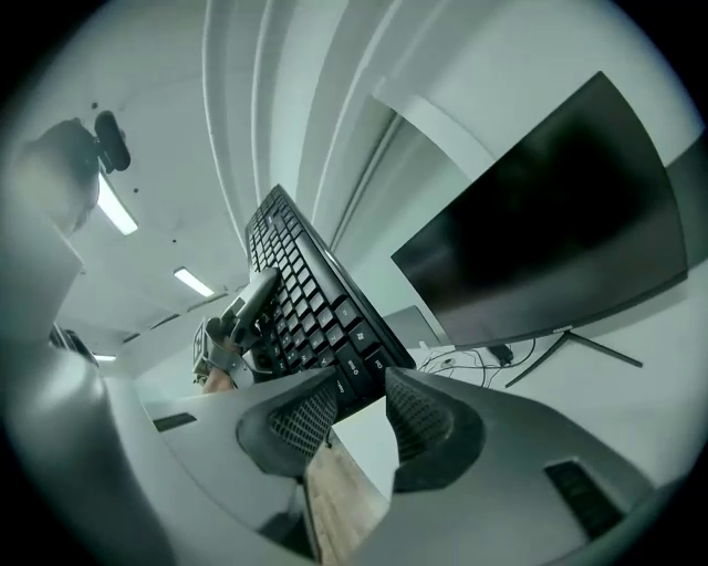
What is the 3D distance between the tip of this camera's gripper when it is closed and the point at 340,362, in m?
0.03

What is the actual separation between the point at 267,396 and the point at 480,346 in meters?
0.55

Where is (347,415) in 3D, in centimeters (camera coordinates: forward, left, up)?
(11.3, 0.7, -10.2)

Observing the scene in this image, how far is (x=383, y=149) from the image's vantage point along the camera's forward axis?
743 mm

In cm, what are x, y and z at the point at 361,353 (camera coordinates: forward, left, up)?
(12.5, -0.4, -5.2)

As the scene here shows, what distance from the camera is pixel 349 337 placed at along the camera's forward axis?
136 mm

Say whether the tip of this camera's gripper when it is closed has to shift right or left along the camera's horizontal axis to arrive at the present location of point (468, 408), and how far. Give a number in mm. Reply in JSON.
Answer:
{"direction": "right", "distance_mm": 49}

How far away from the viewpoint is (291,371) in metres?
0.15

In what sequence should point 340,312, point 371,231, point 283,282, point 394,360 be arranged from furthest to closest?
point 371,231 → point 283,282 → point 340,312 → point 394,360

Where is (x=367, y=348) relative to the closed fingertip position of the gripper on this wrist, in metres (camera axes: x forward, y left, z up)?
(0.017, -0.016, 0.005)

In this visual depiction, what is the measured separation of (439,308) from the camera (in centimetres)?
46.6

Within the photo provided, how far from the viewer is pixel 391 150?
2.401 feet

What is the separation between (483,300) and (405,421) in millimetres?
380

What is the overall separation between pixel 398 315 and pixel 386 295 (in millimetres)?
428

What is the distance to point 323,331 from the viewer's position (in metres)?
0.15

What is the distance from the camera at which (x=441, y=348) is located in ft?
2.41

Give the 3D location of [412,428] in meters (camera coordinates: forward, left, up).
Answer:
(0.073, -0.030, -0.078)

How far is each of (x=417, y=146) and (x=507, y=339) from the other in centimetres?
85.9

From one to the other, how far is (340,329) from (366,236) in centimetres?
115.1

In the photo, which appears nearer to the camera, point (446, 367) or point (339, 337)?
point (339, 337)

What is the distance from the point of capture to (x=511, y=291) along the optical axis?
276 mm

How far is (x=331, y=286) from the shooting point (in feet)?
0.53

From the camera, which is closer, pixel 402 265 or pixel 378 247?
pixel 402 265

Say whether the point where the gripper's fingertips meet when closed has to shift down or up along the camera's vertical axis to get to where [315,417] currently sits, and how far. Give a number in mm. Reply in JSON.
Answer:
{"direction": "down", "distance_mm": 23}

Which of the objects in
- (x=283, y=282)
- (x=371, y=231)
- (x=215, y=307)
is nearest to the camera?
(x=283, y=282)

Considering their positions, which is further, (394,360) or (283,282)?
(283,282)

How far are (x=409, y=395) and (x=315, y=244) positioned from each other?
0.578 ft
